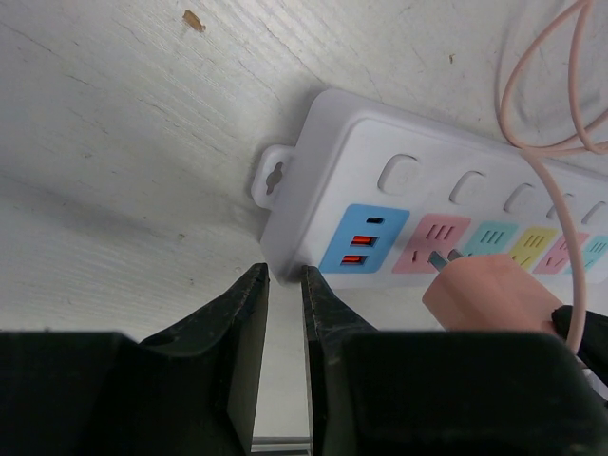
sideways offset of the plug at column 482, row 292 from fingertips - 7.1 centimetres right.
